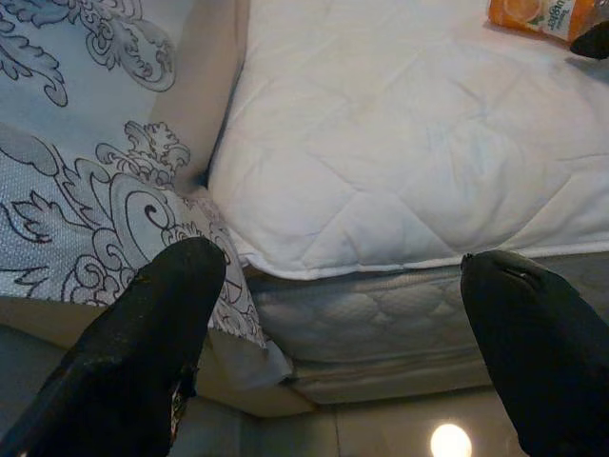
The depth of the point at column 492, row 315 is 3 inches.
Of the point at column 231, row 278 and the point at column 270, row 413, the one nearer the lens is the point at column 231, row 278.
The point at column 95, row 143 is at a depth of 13 inches.
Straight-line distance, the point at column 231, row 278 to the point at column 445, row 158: 9 inches.
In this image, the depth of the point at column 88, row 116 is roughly 13 inches.
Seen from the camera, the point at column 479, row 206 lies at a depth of 14 inches.
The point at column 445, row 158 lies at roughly 15 inches from the camera.
